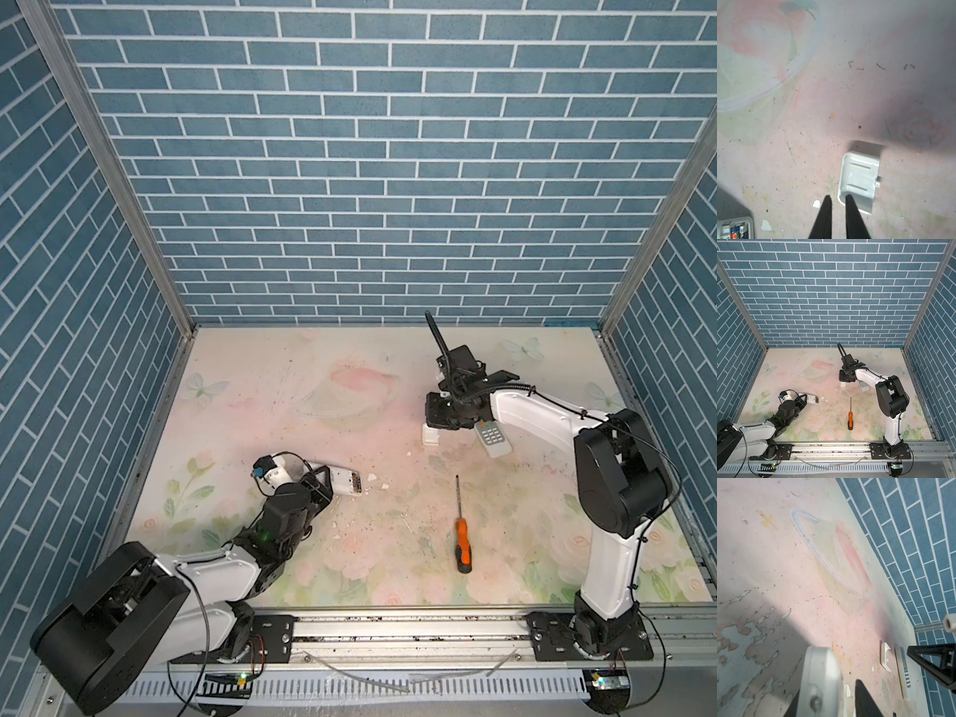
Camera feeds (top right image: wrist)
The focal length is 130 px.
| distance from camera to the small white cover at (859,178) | 0.140 metres |
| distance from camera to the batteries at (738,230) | 0.195 metres |
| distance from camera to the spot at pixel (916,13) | 0.124 metres |
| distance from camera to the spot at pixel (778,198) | 0.186 metres |
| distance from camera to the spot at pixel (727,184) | 0.222 metres |
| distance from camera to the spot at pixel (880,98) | 0.137 metres |
